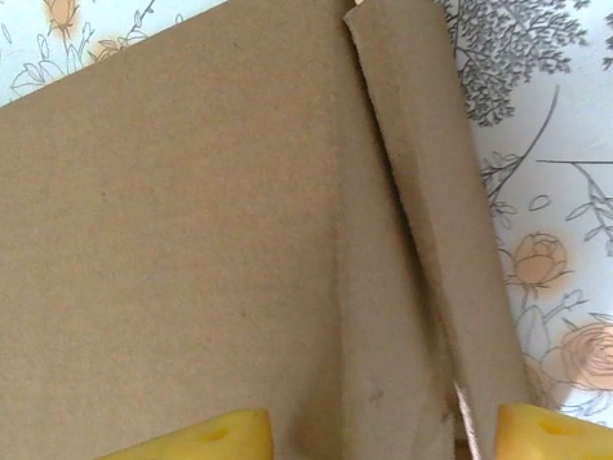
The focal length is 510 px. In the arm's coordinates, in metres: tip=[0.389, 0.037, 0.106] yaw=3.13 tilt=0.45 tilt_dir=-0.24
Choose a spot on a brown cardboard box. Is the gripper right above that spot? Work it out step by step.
Brown cardboard box: at (235, 216)
Where the gripper would land: (449, 331)
Offset right in the image ≈ -0.042 m
Offset up in the image ≈ 0.033 m
Image right, in the arm's axes = (cos(yaw), sin(yaw)) = (cos(3.13), sin(3.13)) = (-1.000, 0.012)
Image up, in the arm's axes = (-sin(yaw), cos(yaw)) = (-0.012, -1.000)
Move = offset right · image right + offset up · image up = -0.042 · (-1.000, 0.012) + 0.033 · (-0.012, -1.000) = (0.042, -0.034) m
Target = tip + move = (0.389, 0.037) + (0.042, -0.034) = (0.431, 0.003) m
Length of the move = √(0.042² + (-0.034)²) = 0.054 m
Lined up (within 0.02 m)? 0.054 ≥ 0.02, so no
